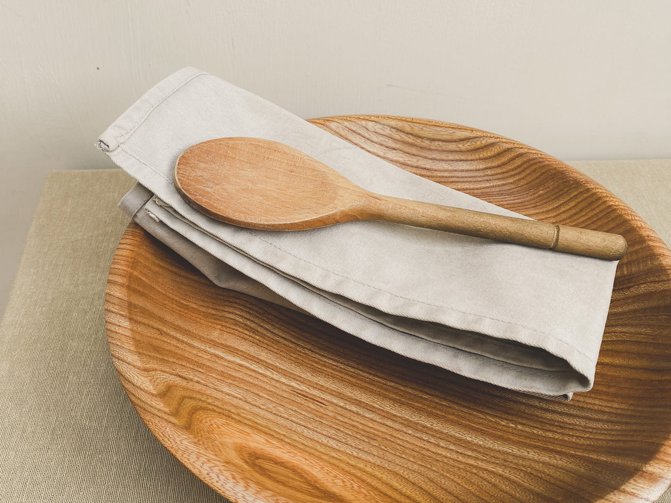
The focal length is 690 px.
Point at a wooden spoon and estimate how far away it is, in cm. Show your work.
Location: (335, 198)
Endpoints: (178, 171), (625, 249)
Apparent size = √((625 − 178)² + (249 − 171)²) = 454 px
True size ≈ 25.0 cm
Depth = focal length × true size / apparent size = 690 × 25.0 / 454 = 38.0 cm
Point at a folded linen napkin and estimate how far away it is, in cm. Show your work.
Location: (350, 260)
Endpoints: (108, 128), (596, 358)
Apparent size = √((596 − 108)² + (358 − 128)²) = 539 px
True size ≈ 28.8 cm
Depth = focal length × true size / apparent size = 690 × 28.8 / 539 = 36.9 cm
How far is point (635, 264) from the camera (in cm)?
38.1
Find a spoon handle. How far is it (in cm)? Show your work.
Location: (497, 228)
Endpoints: (368, 206), (624, 248)
Apparent size = √((624 − 368)² + (248 − 206)²) = 259 px
True size ≈ 13.8 cm
Depth = focal length × true size / apparent size = 690 × 13.8 / 259 = 36.8 cm
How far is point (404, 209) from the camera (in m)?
0.381
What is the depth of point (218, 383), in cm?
37.0
